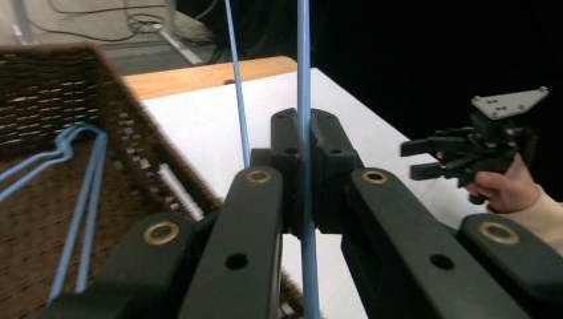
Distance of the surface at (223, 186) from the lens?
A: 0.573 m
B: 0.858 m
C: 0.383 m
=> C
Is the surface at (421, 120) or the surface at (67, 136) the nearer one?
A: the surface at (421, 120)
B: the surface at (67, 136)
=> B
how far is the surface at (148, 126) from the surface at (67, 136) in real life
A: 0.132 m
B: 0.079 m
=> A
Tell me the distance from the camera to the surface at (266, 29).
A: 1.649 m
B: 0.938 m
=> A
Is the distance from the camera to the surface at (148, 126) greater than the distance to the surface at (134, 273)?
A: Yes
B: No
=> A
What distance is the surface at (367, 253) from the camera at?
A: 0.076 m
B: 0.046 m
=> A
